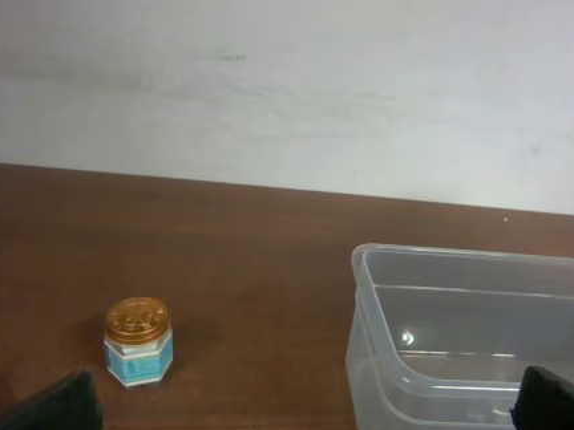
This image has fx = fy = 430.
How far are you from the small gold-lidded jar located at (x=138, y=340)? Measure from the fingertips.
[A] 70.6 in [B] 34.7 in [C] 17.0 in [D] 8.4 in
D
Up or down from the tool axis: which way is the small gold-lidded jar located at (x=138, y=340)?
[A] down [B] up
A
